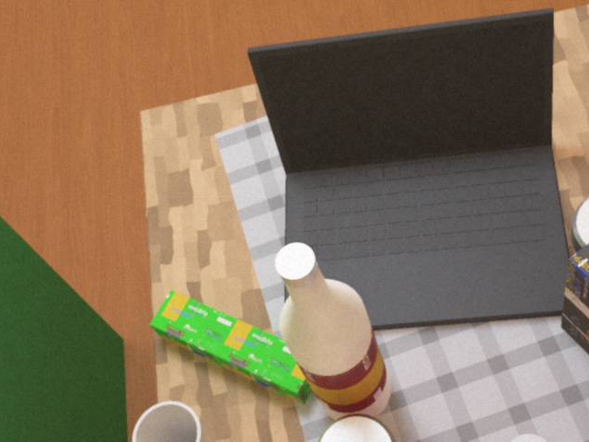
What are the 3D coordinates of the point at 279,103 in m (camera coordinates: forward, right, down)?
(0.991, -0.016, -0.127)

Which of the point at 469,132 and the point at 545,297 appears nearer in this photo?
the point at 545,297

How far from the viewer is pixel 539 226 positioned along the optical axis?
979mm

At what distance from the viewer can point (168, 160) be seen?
1139 millimetres

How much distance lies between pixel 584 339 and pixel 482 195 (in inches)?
7.91

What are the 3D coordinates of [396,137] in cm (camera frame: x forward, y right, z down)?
(102.4, 11.4, -9.3)

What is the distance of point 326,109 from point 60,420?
0.723 metres

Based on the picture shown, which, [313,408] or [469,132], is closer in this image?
[313,408]

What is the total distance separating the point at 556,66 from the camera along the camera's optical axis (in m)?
1.088

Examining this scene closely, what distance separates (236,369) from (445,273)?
0.245m

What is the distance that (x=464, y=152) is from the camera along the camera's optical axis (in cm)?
103.9

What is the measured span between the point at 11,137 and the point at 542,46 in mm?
1495

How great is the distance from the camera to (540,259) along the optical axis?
3.151ft

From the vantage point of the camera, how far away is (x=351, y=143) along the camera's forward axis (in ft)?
3.393

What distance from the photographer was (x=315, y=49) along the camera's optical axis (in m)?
0.931

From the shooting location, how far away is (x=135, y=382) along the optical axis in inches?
68.95
